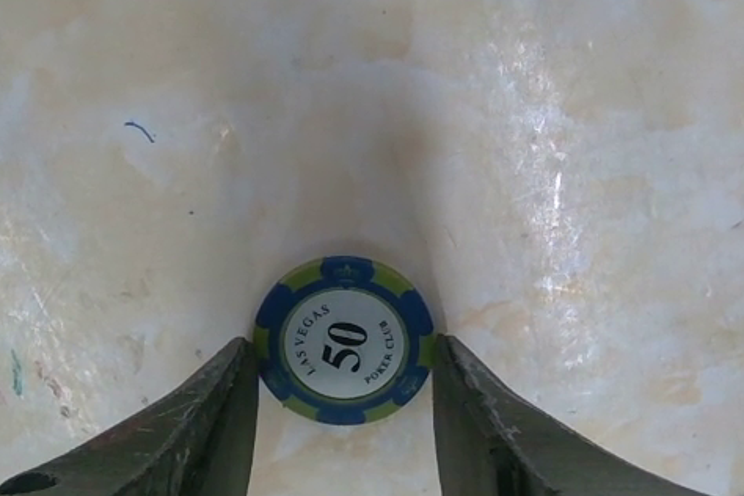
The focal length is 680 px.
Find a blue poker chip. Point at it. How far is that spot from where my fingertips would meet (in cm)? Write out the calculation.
Where the fingertips would meet: at (346, 351), depth ≈ 14.9 cm
Blue poker chip: at (342, 324), depth ≈ 14.4 cm
Forward = object depth − fingertip depth = 14.4 − 14.9 = -0.5 cm
Right of the fingertips ≈ -0.1 cm
Down from the fingertips ≈ -0.6 cm
Straight-line distance = √(forward² + right² + down²) = √((-0.5)² + (-0.1)² + (-0.6)²) = 0.8 cm
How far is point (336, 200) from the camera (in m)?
0.140
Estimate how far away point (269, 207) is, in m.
0.141
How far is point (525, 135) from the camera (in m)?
0.136
